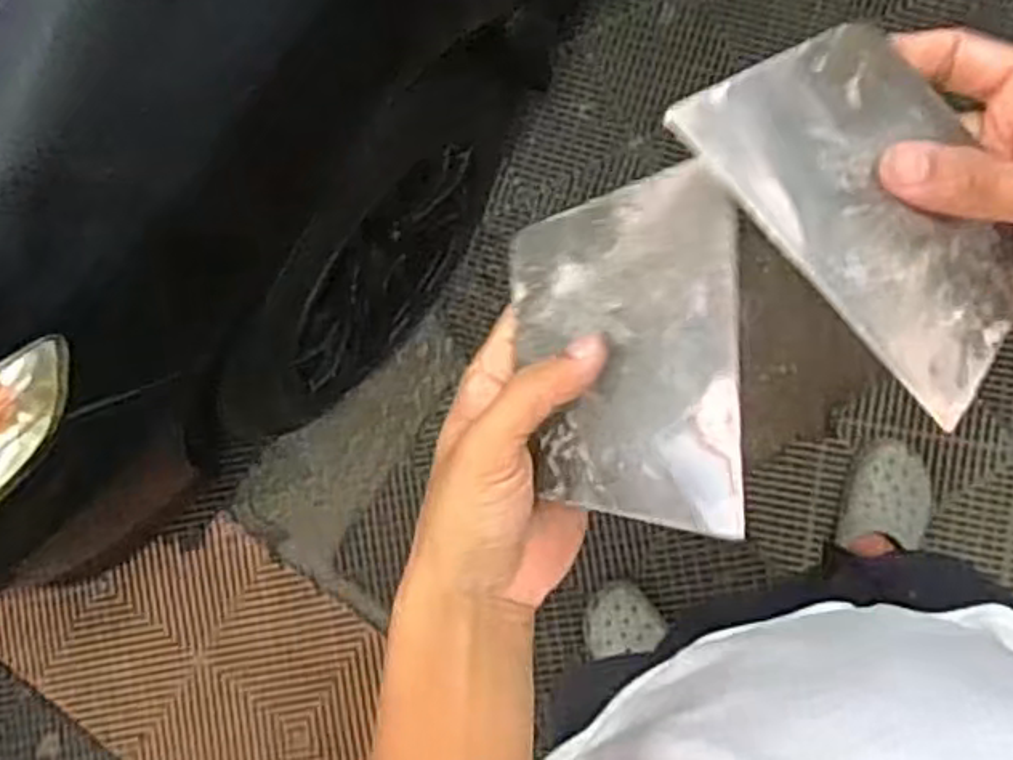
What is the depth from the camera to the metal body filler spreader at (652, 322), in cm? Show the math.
Opposite edges: (683, 161), (690, 533)
Real span across the view: about 15.0 cm
Span in the image = sqrt((690 - 683)^2 + (533 - 161)^2) = 372 px
Focal length: about 970 px
Distance from the camera = focal length * real span / span in the image = 970 * 15.0 / 372 = 39.1 cm
